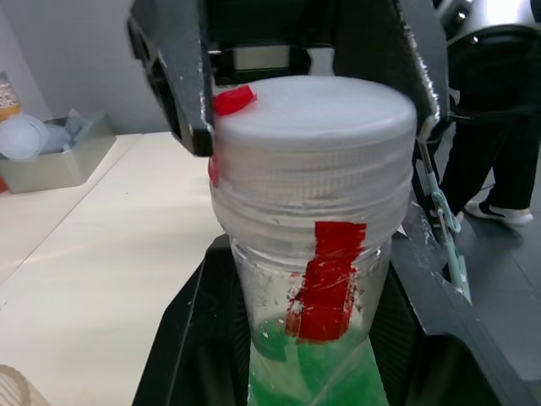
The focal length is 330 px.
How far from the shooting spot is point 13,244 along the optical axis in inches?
14.39

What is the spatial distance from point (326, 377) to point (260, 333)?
18 millimetres

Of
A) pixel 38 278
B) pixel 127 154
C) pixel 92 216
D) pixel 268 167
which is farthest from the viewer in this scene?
pixel 127 154

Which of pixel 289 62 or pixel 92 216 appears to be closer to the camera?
pixel 289 62

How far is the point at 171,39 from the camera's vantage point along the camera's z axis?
6.1 cm

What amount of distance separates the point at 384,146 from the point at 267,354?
0.048 metres

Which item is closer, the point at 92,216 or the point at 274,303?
the point at 274,303

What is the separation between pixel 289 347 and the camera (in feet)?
0.215

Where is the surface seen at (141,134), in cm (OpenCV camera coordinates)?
(-23.9, -12.6, 61.6)

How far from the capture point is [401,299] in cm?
5.9

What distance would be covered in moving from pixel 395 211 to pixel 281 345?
34 mm

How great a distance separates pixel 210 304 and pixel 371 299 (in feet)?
0.099

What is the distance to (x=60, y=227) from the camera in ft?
1.263

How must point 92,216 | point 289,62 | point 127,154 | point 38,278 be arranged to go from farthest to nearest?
1. point 127,154
2. point 92,216
3. point 38,278
4. point 289,62

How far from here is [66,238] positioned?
0.367 meters

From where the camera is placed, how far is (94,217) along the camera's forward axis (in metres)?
0.396

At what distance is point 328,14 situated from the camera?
97 mm

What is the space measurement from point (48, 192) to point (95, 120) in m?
0.177

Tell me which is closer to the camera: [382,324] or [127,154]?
[382,324]

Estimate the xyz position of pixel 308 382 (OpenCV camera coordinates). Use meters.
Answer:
(0.008, 0.038, 0.071)

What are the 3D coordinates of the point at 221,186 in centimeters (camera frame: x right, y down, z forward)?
(-0.8, -0.3, 5.6)

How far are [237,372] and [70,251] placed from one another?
352 millimetres

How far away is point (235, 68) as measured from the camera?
0.113 metres
